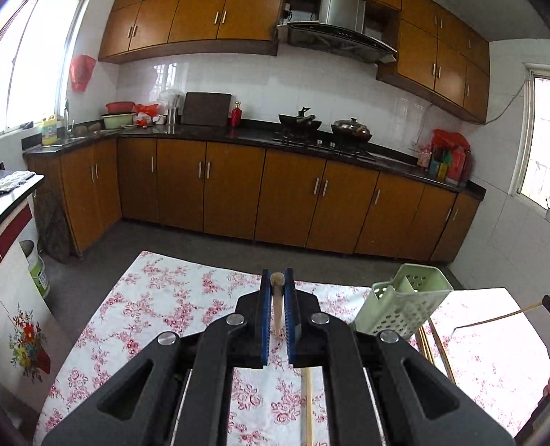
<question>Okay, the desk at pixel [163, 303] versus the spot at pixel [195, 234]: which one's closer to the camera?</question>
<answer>desk at pixel [163, 303]</answer>
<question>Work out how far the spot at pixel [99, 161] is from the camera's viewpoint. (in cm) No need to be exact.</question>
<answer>113</answer>
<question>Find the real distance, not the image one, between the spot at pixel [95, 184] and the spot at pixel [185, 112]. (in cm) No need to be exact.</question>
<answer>96</answer>
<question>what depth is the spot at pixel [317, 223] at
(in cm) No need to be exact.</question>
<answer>152</answer>
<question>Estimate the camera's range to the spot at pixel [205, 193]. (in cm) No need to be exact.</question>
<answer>144</answer>
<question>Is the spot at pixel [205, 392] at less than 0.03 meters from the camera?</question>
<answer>no</answer>
